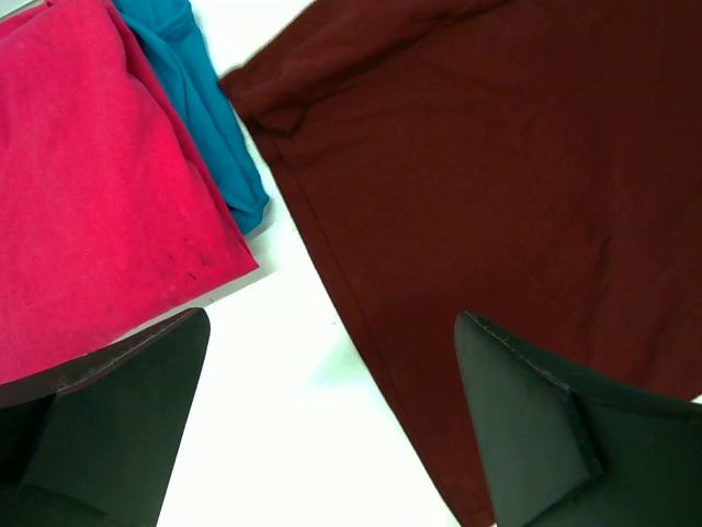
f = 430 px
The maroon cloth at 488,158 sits three hundred thirty-six millimetres from the camera.
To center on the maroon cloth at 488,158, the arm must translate right.
